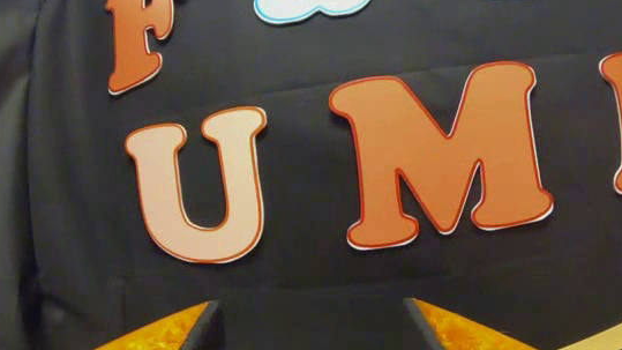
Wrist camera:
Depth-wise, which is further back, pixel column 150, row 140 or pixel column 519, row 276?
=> pixel column 150, row 140
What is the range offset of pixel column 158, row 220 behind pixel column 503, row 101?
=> 0.103 m
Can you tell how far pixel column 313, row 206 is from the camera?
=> 0.575 m
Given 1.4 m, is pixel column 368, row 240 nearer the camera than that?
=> yep
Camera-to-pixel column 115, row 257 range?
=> 0.648 m
